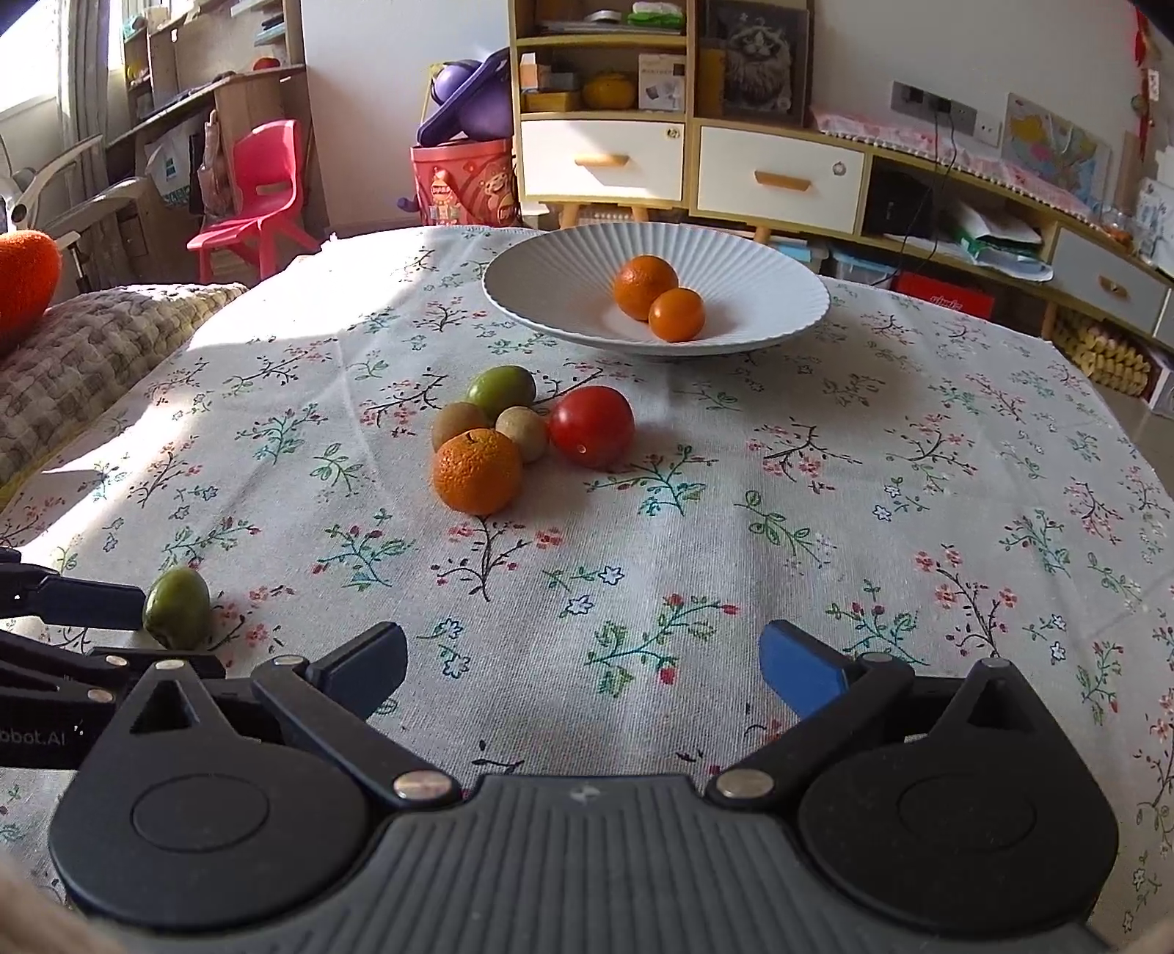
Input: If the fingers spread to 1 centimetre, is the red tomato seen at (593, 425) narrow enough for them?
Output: Nope
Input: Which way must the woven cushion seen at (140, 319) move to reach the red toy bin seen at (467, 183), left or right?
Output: Right
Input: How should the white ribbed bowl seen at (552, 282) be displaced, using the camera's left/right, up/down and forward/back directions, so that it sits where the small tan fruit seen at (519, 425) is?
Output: Left: 0.7 centimetres, down: 11.0 centimetres, back: 10.9 centimetres
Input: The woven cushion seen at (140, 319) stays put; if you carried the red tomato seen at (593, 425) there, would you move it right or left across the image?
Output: Left
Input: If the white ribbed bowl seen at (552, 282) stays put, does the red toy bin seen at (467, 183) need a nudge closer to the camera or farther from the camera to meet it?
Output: Closer
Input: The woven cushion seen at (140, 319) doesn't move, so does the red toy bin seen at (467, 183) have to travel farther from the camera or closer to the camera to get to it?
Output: Closer
